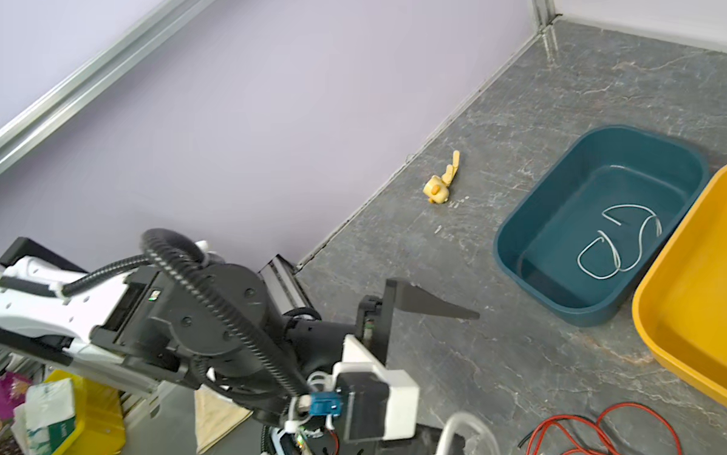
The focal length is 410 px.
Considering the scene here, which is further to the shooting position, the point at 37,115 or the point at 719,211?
the point at 37,115

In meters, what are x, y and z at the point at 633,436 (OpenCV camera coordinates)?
(0.266, 0.193, 0.360)

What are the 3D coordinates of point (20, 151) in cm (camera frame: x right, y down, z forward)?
(-39.4, -8.3, 56.0)

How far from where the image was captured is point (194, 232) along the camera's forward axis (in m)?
0.73

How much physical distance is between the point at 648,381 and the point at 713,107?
0.38 meters

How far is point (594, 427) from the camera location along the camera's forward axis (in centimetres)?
38.2

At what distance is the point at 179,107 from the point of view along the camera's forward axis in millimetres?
634

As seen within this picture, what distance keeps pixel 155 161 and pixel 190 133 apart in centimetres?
6.1

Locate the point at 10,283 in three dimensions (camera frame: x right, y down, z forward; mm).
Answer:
(-288, 44, 398)

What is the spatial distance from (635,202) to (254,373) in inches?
18.92

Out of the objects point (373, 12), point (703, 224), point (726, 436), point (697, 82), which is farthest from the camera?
point (373, 12)

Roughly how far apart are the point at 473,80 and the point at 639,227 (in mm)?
481

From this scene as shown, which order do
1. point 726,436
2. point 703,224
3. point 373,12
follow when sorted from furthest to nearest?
point 373,12, point 703,224, point 726,436

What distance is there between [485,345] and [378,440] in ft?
0.93

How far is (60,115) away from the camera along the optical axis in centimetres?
56.1

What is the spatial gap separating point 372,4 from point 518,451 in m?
0.64

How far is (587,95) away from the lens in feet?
2.06

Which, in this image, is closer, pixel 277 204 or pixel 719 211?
pixel 719 211

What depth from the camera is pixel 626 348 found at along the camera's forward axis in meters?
0.40

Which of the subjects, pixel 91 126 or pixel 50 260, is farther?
pixel 91 126

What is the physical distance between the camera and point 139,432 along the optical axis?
0.75 meters

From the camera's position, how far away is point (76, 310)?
38.2 centimetres

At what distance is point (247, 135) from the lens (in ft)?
2.27
